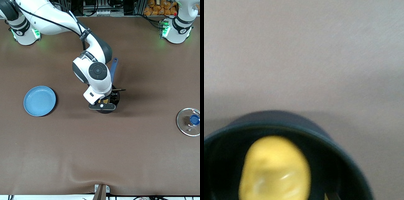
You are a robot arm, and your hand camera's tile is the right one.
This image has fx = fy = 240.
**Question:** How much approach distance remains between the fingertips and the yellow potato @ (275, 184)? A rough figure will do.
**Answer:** 0.06 m.

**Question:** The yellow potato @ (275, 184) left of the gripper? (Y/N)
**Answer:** N.

